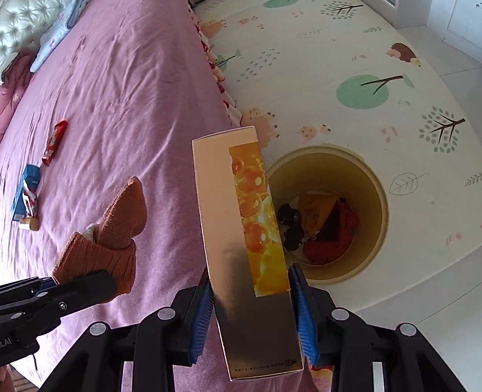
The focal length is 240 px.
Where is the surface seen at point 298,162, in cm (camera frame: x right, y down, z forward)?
(12.6, -7.6, 50.4)

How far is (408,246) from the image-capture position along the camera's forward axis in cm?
57.4

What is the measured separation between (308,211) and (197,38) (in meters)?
0.676

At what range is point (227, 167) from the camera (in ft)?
0.375

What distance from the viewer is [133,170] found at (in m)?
0.293

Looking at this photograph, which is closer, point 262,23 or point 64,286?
point 64,286

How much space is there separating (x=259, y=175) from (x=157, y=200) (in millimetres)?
192

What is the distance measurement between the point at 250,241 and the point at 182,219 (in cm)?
16.7

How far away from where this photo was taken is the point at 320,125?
74.6 centimetres

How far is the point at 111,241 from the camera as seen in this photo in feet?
0.392

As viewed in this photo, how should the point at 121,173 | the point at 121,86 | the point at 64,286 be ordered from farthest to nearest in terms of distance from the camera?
the point at 121,86 → the point at 121,173 → the point at 64,286

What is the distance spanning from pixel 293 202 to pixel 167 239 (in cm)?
50.7

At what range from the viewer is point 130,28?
416 millimetres

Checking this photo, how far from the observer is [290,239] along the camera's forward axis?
681mm

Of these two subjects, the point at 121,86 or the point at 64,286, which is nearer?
the point at 64,286

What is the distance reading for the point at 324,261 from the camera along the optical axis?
24.65 inches

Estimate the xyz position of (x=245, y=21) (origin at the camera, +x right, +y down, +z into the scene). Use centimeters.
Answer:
(1.4, -92.0, 98.0)

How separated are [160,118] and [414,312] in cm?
84.3

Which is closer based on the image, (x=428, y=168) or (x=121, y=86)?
(x=121, y=86)

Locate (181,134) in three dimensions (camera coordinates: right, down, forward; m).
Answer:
(-0.081, -0.082, 0.302)

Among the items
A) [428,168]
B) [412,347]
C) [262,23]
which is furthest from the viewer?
[262,23]

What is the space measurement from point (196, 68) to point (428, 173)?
753 mm

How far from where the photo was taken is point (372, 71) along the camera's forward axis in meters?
0.713
